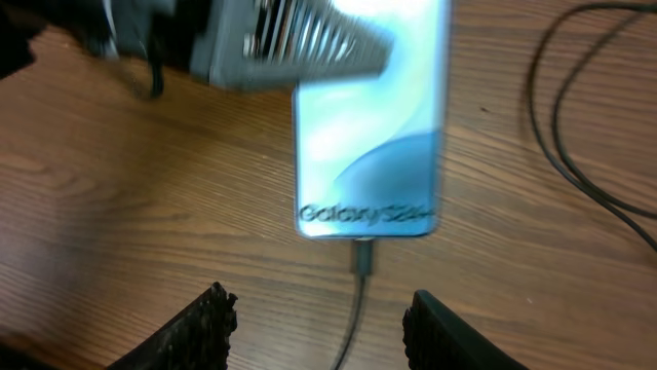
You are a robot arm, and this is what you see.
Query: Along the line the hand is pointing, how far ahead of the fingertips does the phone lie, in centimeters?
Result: 9.9 cm
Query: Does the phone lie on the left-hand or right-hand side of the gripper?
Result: Right
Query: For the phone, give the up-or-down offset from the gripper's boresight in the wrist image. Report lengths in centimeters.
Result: Up: 3.0 cm
